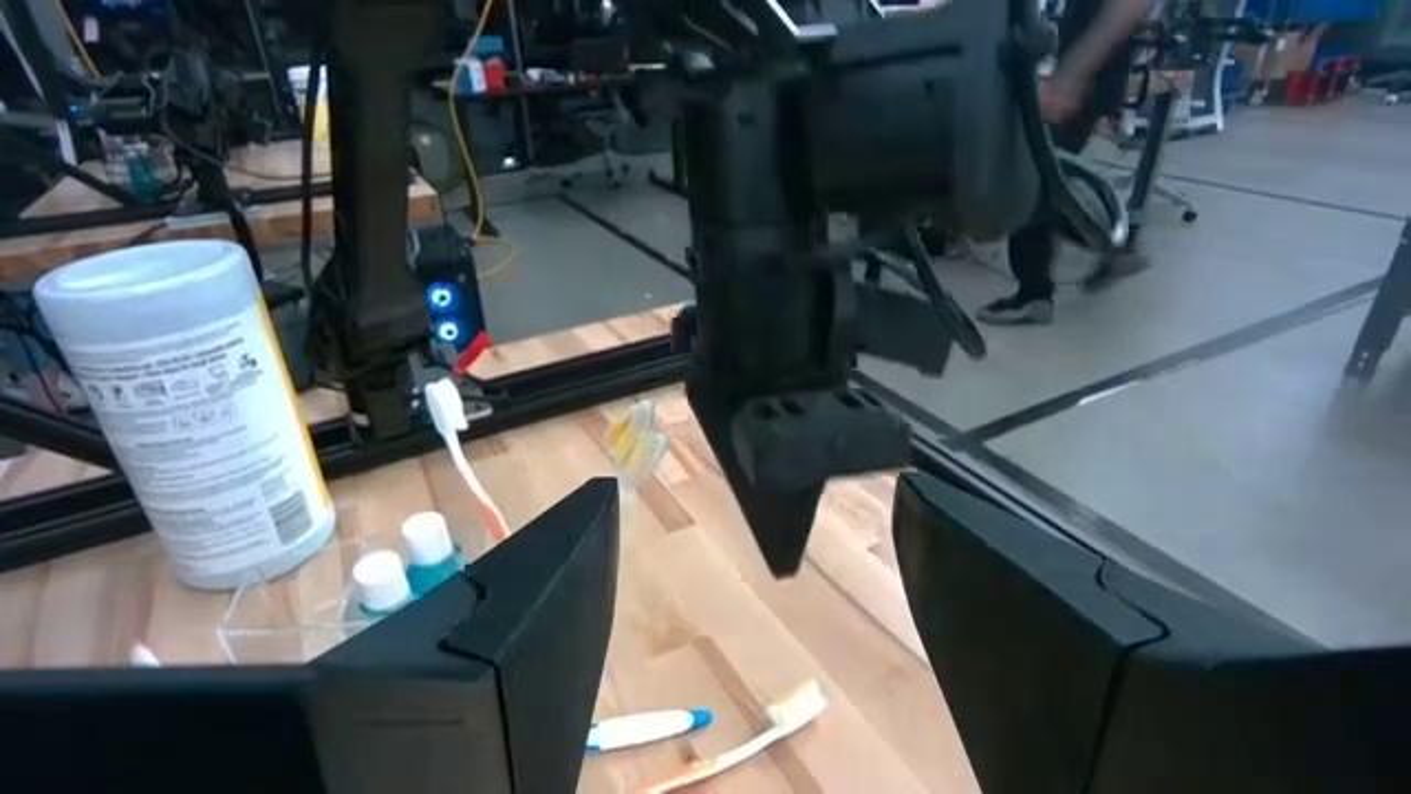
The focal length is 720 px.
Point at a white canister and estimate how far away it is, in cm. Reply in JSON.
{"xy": [155, 312], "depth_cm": 39.6}
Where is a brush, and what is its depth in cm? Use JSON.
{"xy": [801, 706], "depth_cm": 38.6}
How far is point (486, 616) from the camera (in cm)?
6.5
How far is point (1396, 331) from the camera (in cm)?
230.0
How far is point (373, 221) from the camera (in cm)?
49.4
